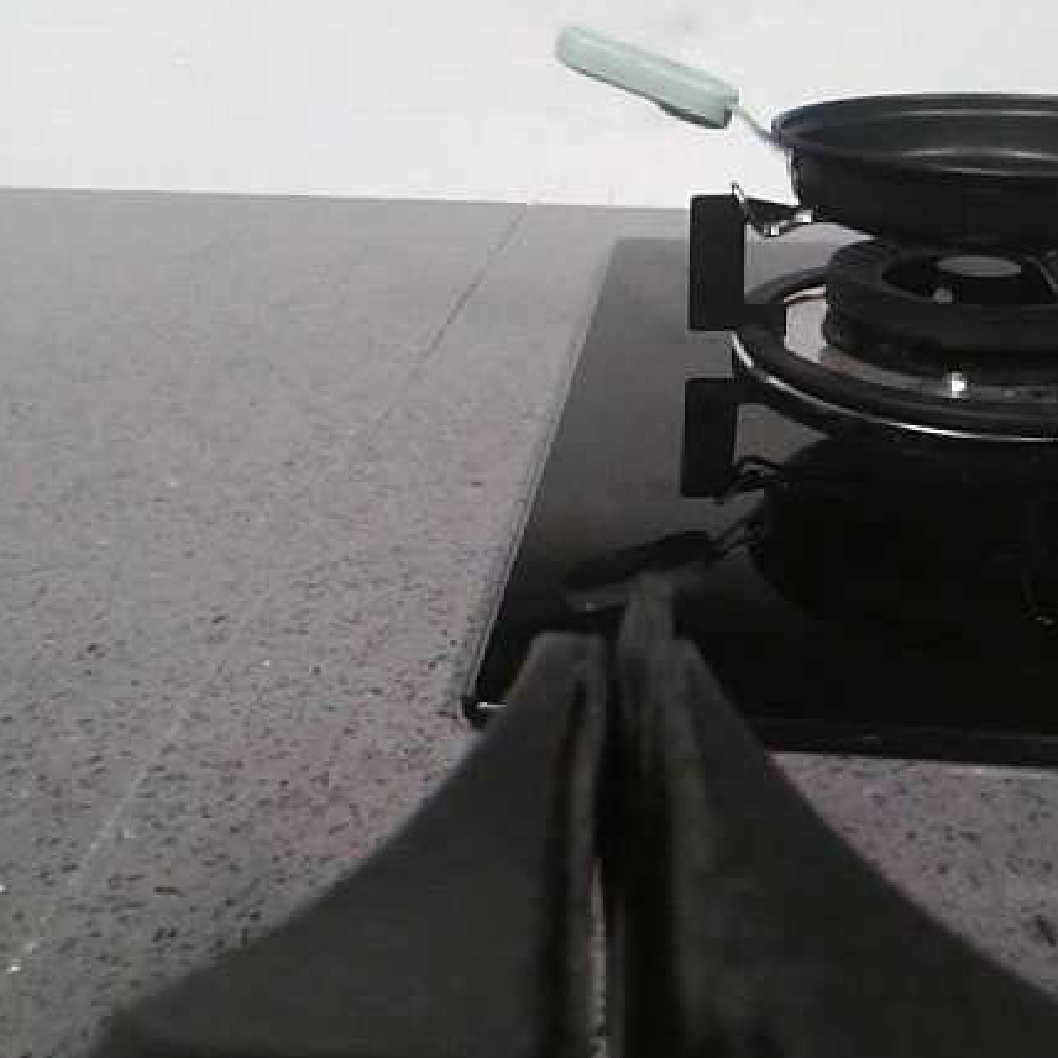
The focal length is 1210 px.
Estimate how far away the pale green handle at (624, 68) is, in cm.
40.8
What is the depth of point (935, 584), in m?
0.303
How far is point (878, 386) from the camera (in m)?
0.394
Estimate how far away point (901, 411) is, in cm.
38.4
